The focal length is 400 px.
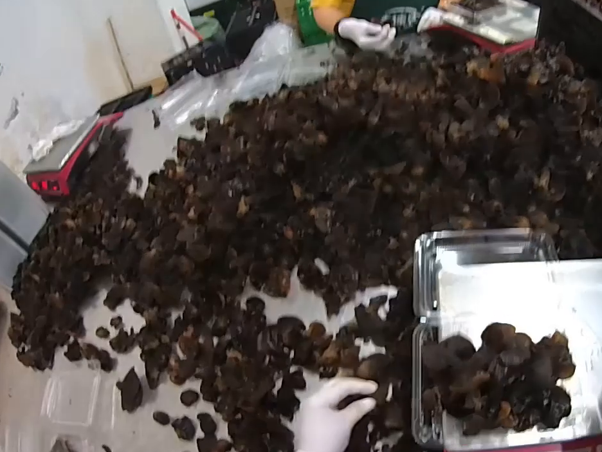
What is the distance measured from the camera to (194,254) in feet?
2.216

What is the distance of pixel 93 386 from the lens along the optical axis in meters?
0.628

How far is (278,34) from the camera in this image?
2.508 meters

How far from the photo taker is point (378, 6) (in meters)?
1.050

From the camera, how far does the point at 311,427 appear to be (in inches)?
15.61

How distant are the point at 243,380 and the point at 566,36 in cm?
84.6

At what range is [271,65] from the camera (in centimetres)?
110.0

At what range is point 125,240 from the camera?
0.799 metres

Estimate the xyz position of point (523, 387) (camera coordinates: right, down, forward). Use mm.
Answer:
(206, 156, 311)

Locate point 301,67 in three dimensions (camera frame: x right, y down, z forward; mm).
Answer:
(-23, -447, 1068)

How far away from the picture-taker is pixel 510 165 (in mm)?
497

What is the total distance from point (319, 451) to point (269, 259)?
0.343m

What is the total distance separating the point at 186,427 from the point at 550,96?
730mm

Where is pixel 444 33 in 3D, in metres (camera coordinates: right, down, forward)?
(0.354, -0.540, 0.946)

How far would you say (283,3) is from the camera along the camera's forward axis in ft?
8.670
